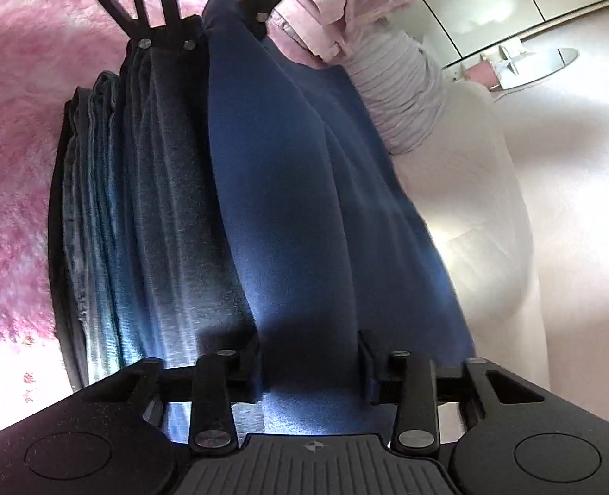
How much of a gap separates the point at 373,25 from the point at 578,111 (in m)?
0.69

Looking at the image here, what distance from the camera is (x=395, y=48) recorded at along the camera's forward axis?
0.79 metres

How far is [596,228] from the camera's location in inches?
20.15

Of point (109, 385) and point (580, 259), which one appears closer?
point (109, 385)

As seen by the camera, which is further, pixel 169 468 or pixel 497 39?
pixel 497 39

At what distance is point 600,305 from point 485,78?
4.094 feet

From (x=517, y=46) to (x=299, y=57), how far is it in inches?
57.40

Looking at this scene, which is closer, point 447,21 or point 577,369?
point 577,369

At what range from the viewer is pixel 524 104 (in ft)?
3.26

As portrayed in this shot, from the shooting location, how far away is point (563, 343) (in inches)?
16.75

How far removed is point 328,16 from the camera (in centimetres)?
61.1

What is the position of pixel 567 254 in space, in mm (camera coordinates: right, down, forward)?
(510, 9, 532)

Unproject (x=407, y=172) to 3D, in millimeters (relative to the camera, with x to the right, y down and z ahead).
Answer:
(215, -157, 692)

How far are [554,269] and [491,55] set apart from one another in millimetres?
1477

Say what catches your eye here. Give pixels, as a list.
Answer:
- blue garment (278,166)

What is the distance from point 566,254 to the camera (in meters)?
0.53

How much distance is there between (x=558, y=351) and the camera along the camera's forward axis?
42.4cm

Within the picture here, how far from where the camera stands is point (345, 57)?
2.311ft
